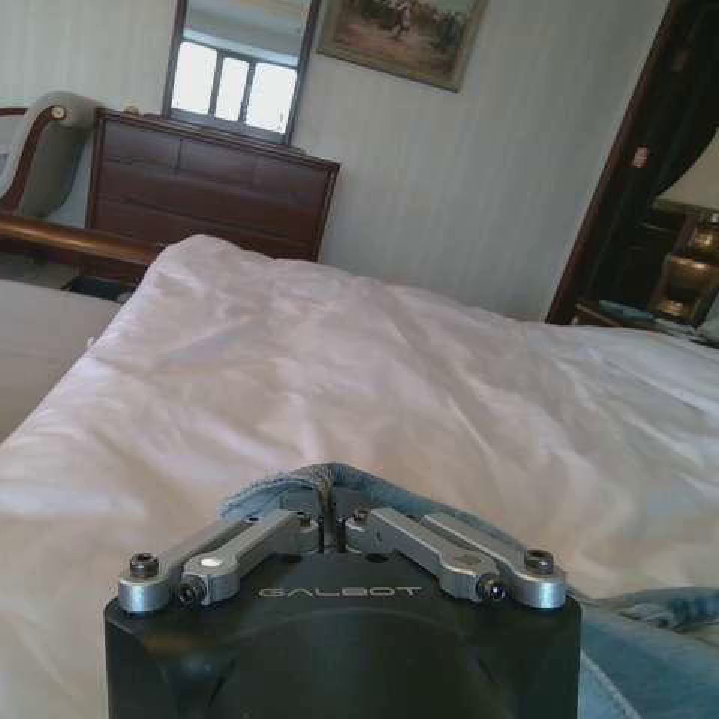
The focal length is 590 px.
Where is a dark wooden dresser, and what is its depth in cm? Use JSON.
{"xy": [170, 180], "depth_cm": 282.6}
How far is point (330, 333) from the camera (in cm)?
97.8
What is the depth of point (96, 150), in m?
2.752
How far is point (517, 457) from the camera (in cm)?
67.4
